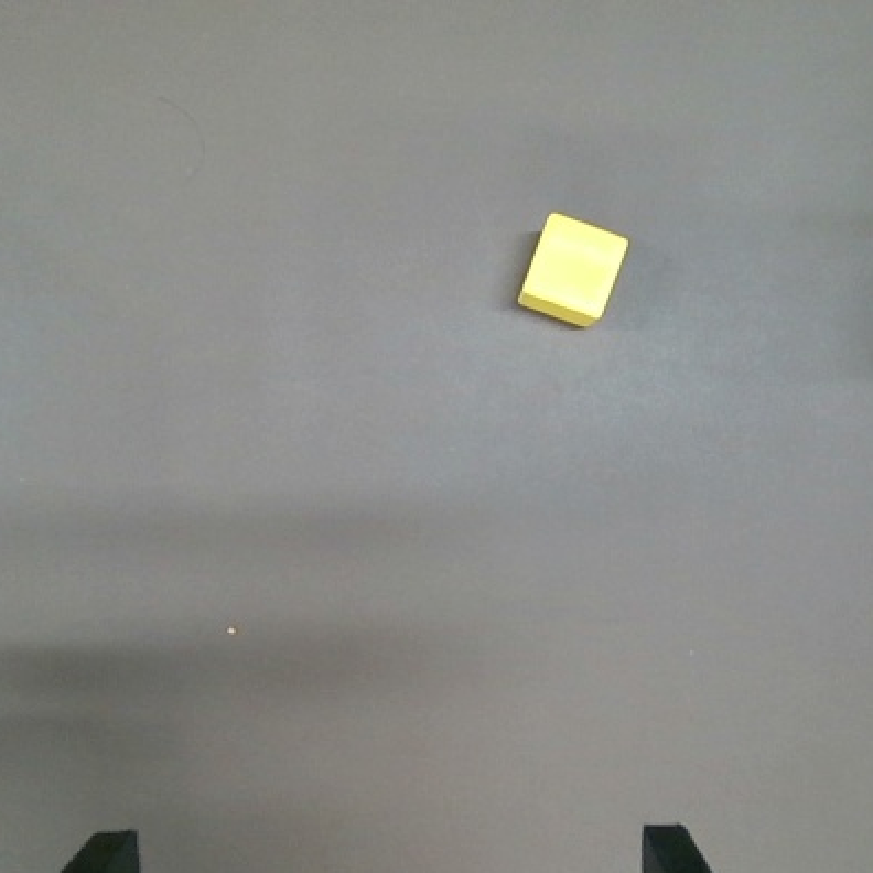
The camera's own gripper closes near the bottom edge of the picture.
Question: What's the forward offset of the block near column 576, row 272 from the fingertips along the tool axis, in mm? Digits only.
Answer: 365

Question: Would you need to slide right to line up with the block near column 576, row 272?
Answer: yes

